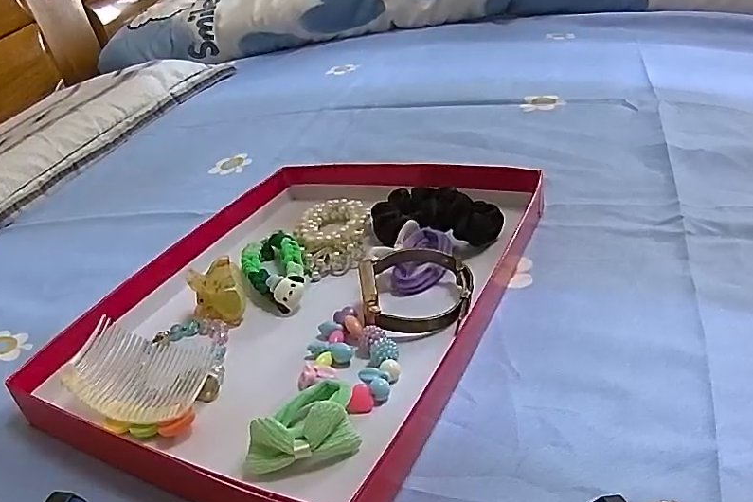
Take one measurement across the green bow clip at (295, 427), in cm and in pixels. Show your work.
Actual span ≈ 4.1 cm
Opposite edges: (249, 437), (349, 416)
Span in the image = √((349 − 249)² + (437 − 416)²) = 102 px
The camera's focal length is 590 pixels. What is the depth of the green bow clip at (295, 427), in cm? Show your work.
Distance = focal length × actual span ÷ span in the image = 590 × 4.1 ÷ 102 = 23.7 cm
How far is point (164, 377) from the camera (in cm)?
29.4
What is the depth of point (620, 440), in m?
0.21
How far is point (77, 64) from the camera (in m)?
1.11
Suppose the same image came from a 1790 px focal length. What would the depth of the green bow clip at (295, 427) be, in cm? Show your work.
Distance = focal length × actual span ÷ span in the image = 1790 × 4.1 ÷ 102 = 72.0 cm
